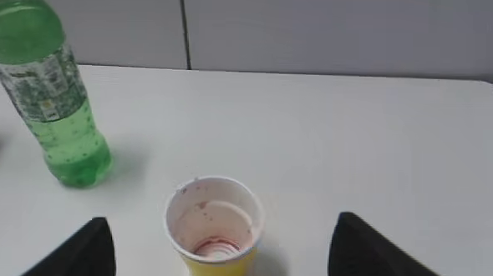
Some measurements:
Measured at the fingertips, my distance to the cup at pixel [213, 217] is 21.6 cm.
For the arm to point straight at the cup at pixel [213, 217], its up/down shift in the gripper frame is 10.5 cm down.
